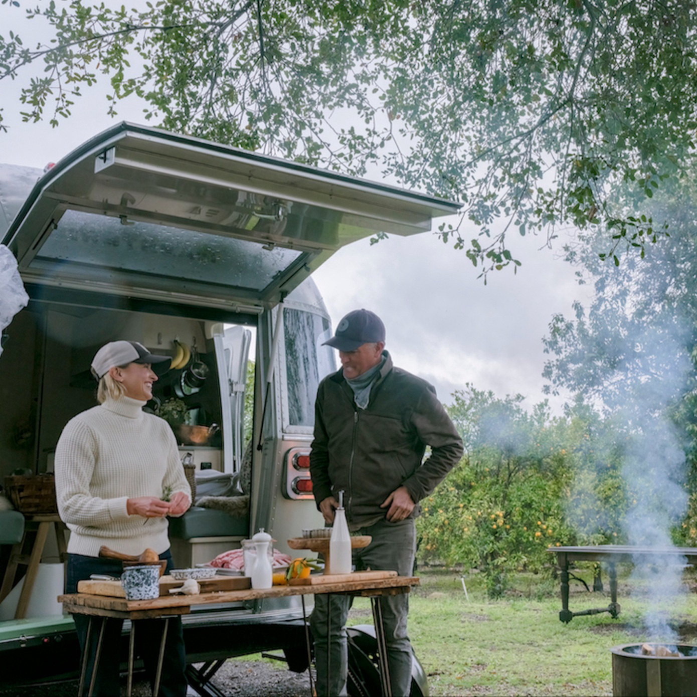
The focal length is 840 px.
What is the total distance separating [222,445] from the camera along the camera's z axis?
19.1ft

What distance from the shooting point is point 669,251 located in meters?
12.0

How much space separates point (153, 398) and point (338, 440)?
258 centimetres

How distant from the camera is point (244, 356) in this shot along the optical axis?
5141 millimetres

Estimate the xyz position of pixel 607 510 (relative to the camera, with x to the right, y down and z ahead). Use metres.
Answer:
(3.41, 2.12, 10.97)

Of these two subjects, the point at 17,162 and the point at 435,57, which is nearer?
the point at 17,162

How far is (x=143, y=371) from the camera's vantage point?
3.19 meters

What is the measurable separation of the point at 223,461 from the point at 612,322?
8451 mm

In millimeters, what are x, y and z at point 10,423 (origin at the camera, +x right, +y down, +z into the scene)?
(-2673, 593, 6613)

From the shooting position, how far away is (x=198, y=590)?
8.58ft

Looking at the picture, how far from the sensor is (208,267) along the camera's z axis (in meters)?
4.46

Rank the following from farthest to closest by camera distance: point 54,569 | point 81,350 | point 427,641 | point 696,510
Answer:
point 696,510 → point 427,641 → point 81,350 → point 54,569

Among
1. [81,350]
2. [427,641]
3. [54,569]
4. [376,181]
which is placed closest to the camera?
[376,181]

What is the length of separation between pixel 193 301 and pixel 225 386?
4.07 feet

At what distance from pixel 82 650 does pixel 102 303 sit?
217 centimetres

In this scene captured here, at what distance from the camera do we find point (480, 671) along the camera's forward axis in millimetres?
7148

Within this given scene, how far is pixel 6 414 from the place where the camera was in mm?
6633

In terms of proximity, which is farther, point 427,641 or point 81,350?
point 427,641

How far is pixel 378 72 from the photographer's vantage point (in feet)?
28.6

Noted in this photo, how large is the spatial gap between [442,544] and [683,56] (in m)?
6.56

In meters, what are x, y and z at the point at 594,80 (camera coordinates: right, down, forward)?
(2.33, -2.53, 7.90)

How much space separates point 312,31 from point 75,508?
656 centimetres

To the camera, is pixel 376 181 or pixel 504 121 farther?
pixel 504 121
